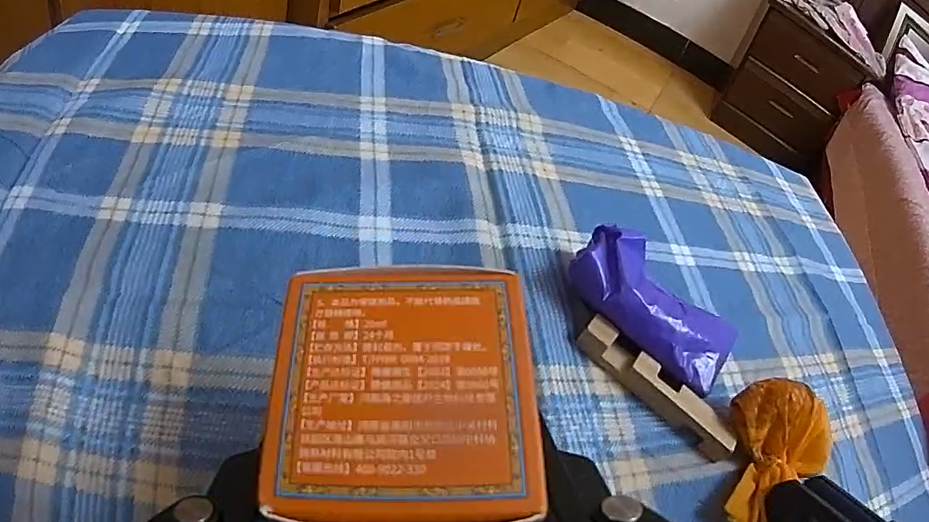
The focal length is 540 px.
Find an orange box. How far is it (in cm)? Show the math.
Position in the image: (406, 393)
Endpoints: (266, 420), (540, 420)
Apparent span = 540 - 266 = 274 px
True span ≈ 4.4 cm
Distance = focal length × true span / apparent span = 540 × 4.4 / 274 = 8.7 cm
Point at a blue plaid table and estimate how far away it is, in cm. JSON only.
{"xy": [116, 237], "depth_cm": 17.7}
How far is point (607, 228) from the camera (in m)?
0.198
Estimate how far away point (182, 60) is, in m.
0.255
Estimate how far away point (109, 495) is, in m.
0.123
